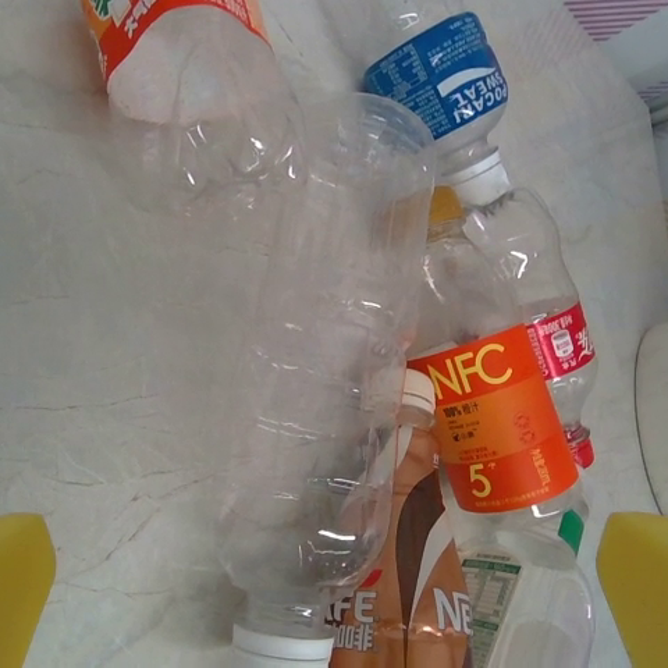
Looking down the gripper's axis, how far ahead of the tips is the orange-label bottle @ 505,455? Answer: around 12.1cm
how far left-right is the orange-label bottle @ 505,455 relative to the hand Answer: 7.9cm right
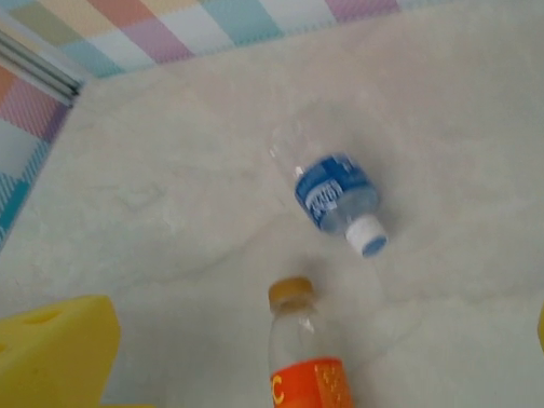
Looking down the gripper's axis, how far ahead of the tips is the orange bottle? Answer: around 13.3cm
how far left-right is the orange bottle relative to the hand Answer: 1.0cm left
